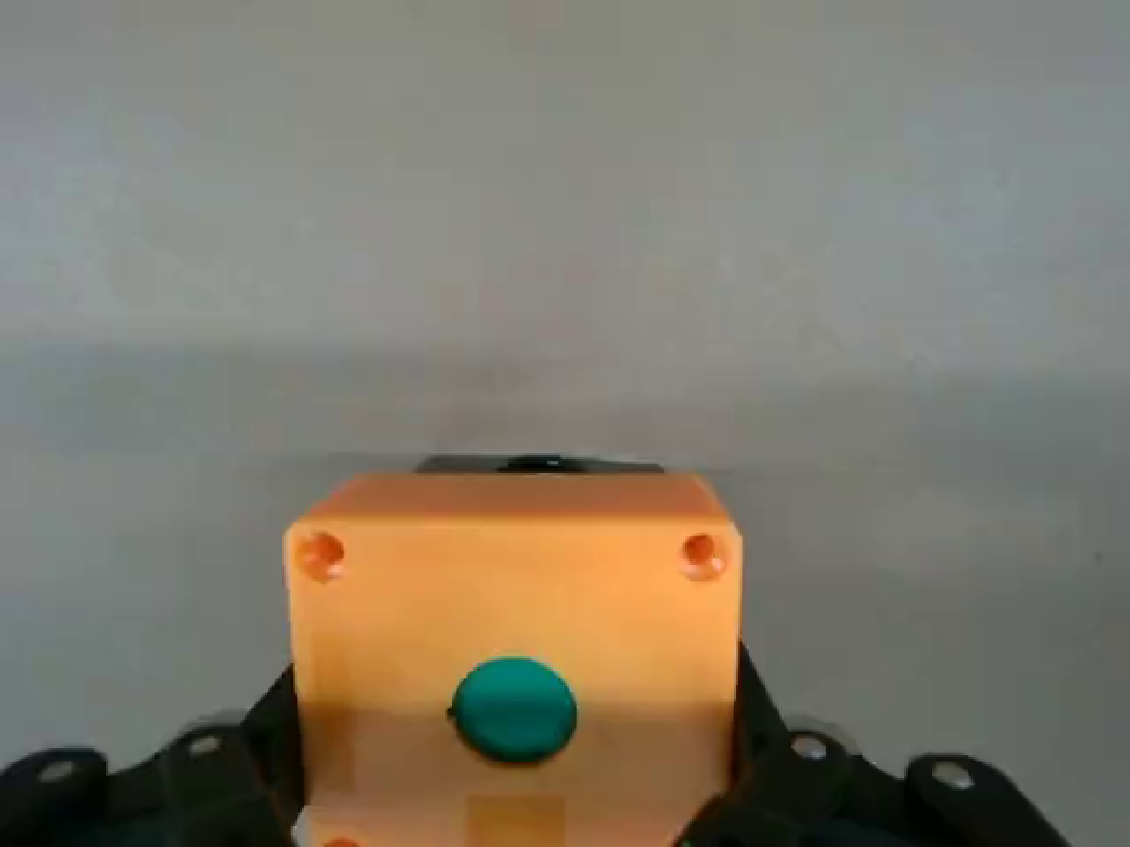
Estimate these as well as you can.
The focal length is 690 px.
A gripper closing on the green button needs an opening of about 0.022 metres.
